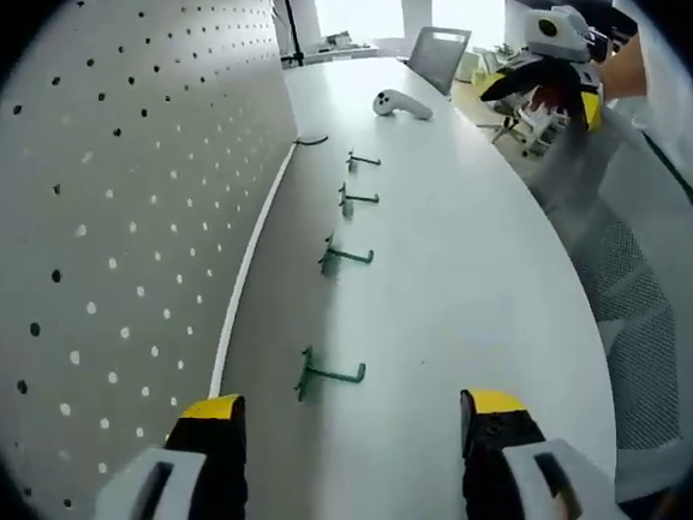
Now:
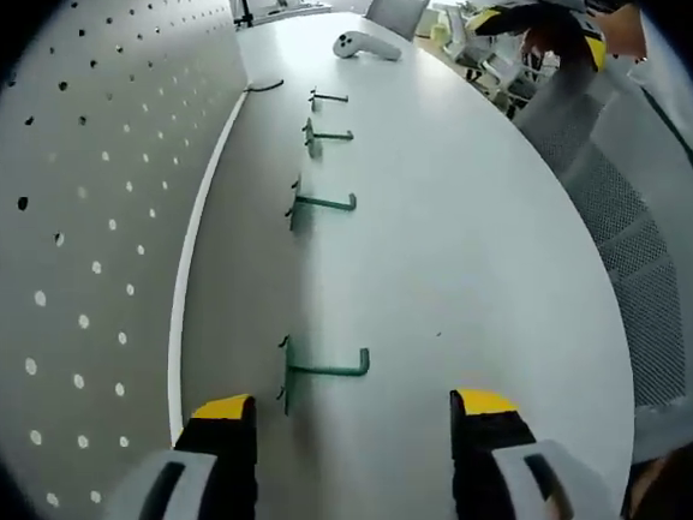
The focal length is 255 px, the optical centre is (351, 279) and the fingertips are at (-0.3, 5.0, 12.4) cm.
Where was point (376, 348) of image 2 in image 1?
[372, 365]
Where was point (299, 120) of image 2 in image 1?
[337, 179]
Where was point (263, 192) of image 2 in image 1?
[303, 242]
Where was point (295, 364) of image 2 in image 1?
[310, 367]
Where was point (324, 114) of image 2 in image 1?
[358, 176]
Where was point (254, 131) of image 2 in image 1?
[299, 185]
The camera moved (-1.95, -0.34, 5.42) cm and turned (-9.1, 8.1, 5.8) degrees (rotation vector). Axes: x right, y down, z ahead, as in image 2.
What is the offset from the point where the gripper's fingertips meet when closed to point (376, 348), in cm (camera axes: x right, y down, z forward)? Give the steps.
Match in image 1: (372, 365)
Lens distortion: small
With the camera's turn undone = (372, 365) rotated by (9.1, -8.1, -5.8) degrees = (342, 321)
Disparity in x = 342 - 376 = -34 px
Pixels from centre = 342 - 351 = -9 px
Depth = (focal length * move right - pixels from centre * move ahead) / disparity = (255 * (-1.95) - (-9) * 5.42) / (-34) = (-497.25 - (-48.78)) / (-34) = -448.47 / (-34) = 13.2 cm
Right of the camera = (x - centre x) * depth / focal length = (376 - 351) * 13.2 / 255 = 1.3 cm
Down from the camera = (y - centre y) * depth / focal length = (348 - 279) * 13.2 / 255 = 3.6 cm
From the fingertips = (right, down, depth) - fingertips = (1.3, 3.6, 13.2) - (-0.3, 5.0, 12.4) = (1.6, -1.4, 0.8) cm
Between the fingers? maybe
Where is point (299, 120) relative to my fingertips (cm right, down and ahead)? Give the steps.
Match in image 1: (337, 179)
Lens distortion: too large to triangulate
Depth: about 22.9 cm
Right of the camera: about -5.5 cm
Down from the camera: about -16.9 cm
From the fingertips = (right, down, depth) - fingertips = (-5.5, -16.9, 22.9) - (-0.3, 5.0, 12.4) = (-5.2, -21.9, 10.5) cm
Between the fingers? no
